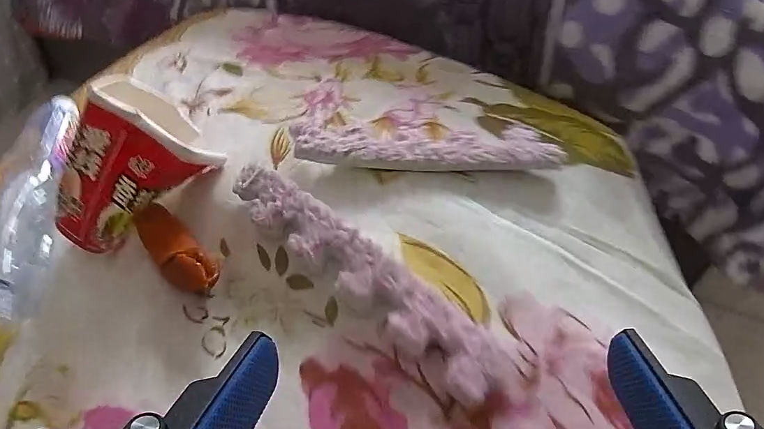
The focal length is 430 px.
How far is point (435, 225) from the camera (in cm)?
20.0
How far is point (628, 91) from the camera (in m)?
0.288
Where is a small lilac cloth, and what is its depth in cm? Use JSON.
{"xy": [409, 150], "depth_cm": 21.5}
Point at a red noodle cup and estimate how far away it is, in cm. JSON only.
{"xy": [133, 150], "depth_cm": 16.7}
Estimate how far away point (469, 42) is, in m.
0.318
